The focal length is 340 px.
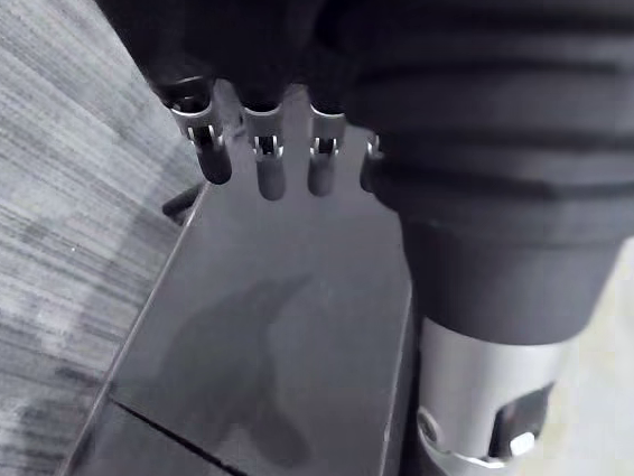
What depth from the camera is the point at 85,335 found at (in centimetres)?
54.8

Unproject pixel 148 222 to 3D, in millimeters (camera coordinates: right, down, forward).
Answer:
(-302, -28, 630)

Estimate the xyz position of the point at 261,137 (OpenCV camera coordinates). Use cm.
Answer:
(-2.6, -4.8, 16.3)

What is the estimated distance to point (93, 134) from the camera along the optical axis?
58.1 cm

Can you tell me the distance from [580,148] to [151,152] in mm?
706

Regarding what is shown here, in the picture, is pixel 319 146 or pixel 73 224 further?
pixel 73 224

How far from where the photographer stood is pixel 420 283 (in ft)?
0.197

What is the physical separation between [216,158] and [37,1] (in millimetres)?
626

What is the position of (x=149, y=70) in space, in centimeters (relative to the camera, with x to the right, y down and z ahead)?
(-4.1, -4.2, 8.6)

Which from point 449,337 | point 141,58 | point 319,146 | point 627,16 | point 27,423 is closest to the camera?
point 627,16

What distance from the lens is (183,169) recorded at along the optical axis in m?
0.684

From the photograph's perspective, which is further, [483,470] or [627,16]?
[483,470]

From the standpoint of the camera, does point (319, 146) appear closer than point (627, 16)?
No

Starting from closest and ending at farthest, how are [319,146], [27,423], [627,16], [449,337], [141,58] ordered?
[627,16], [449,337], [141,58], [319,146], [27,423]

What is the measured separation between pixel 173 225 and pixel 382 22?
67.5cm

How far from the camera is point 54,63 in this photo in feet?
1.815

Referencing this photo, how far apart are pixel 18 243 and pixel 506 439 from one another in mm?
635

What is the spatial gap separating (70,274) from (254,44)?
610 millimetres

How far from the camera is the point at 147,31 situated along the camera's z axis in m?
0.070

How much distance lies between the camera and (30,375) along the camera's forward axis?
1.640 ft

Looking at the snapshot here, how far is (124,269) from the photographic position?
596 millimetres

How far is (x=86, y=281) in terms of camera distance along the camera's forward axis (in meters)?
0.556
